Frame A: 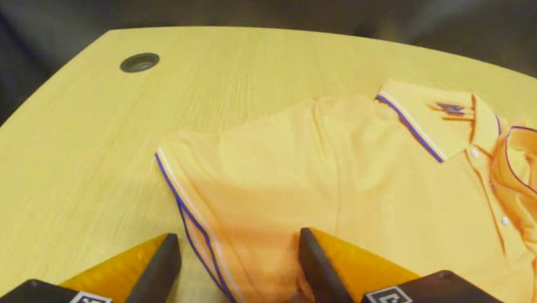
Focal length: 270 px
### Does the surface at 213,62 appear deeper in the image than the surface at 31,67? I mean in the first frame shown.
no

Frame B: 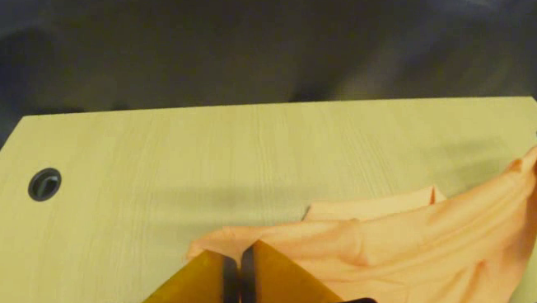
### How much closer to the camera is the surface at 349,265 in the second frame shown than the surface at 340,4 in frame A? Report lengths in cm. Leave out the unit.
15.6

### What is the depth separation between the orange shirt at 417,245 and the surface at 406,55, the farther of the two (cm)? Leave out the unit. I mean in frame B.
10.9

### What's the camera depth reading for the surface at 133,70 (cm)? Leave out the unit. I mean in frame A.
29.7

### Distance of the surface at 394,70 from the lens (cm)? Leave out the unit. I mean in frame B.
35.3

